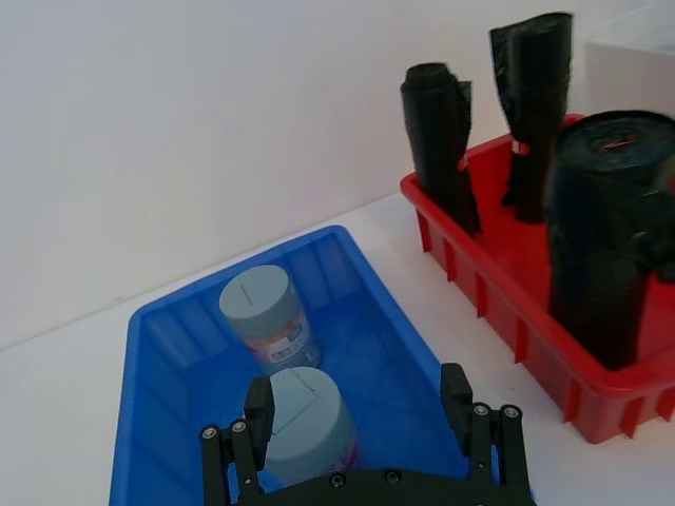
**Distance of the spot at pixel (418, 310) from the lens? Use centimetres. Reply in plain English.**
Along the camera's viewing axis, the spot at pixel (418, 310) is 33.5 centimetres out.

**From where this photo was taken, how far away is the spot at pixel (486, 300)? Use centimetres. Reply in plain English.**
In this image, the depth of the spot at pixel (486, 300) is roughly 29.5 centimetres.

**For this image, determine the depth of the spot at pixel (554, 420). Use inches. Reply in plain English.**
The distance from the camera to the spot at pixel (554, 420) is 9.6 inches.

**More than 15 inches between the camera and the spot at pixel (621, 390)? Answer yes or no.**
no

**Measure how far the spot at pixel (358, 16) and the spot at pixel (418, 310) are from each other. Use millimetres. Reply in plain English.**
The spot at pixel (358, 16) and the spot at pixel (418, 310) are 265 millimetres apart.

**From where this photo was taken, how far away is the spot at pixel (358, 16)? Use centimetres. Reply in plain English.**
Along the camera's viewing axis, the spot at pixel (358, 16) is 37.0 centimetres out.

